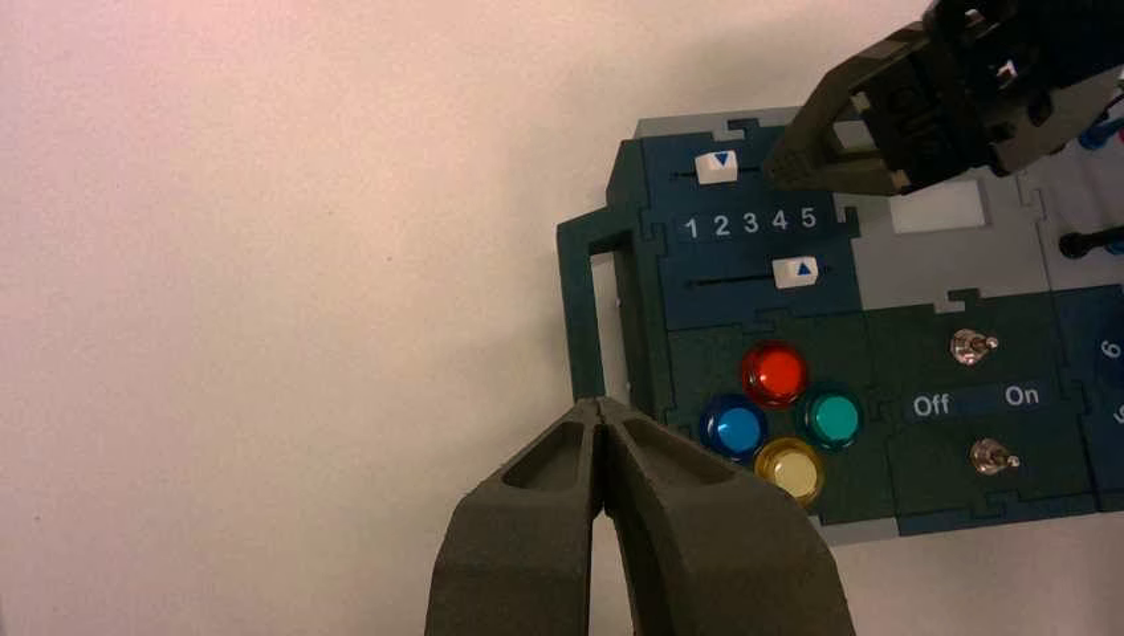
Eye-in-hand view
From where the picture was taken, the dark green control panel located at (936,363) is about 28.2 cm away.
